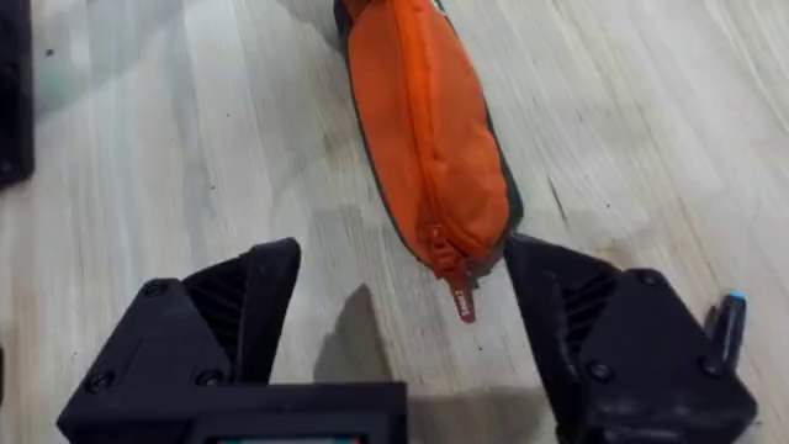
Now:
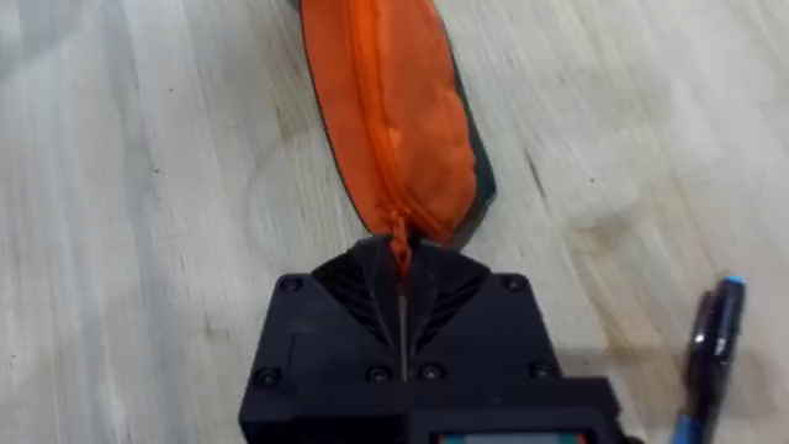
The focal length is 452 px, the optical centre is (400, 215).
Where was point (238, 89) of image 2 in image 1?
[289, 117]
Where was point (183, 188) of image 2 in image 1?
[236, 203]
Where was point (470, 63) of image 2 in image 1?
[498, 100]
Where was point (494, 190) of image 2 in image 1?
[522, 212]
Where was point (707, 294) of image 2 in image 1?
[712, 308]
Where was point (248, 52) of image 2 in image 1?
[298, 85]
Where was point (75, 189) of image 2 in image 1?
[137, 202]
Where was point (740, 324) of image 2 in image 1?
[742, 336]
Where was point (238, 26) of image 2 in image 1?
[290, 62]
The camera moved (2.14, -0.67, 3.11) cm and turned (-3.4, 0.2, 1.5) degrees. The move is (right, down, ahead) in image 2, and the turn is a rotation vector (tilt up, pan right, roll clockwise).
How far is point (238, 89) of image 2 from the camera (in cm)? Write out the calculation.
Same point in image 1: (289, 117)
Lens distortion: small
Corrected for the turn = (289, 117) rotated by (3.4, -0.2, -1.5) degrees = (283, 91)
Parallax in x = 283 - 238 = 45 px
Pixels from centre = 283 - 400 = -117 px
Depth = (focal length * move right - pixels from centre * move ahead) / parallax = (452 * 2.14 - (-117) * 3.11) / 45 = (967.28 - (-363.87)) / 45 = 1331.15 / 45 = 29.6 cm
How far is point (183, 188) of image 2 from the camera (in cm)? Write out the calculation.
Same point in image 1: (236, 203)
Lens distortion: small
Corrected for the turn = (236, 203) rotated by (3.4, -0.2, -1.5) degrees = (233, 180)
Parallax in x = 233 - 183 = 50 px
Pixels from centre = 233 - 400 = -167 px
Depth = (focal length * move right - pixels from centre * move ahead) / parallax = (452 * 2.14 - (-167) * 3.11) / 50 = (967.28 - (-519.37)) / 50 = 1486.65 / 50 = 29.7 cm
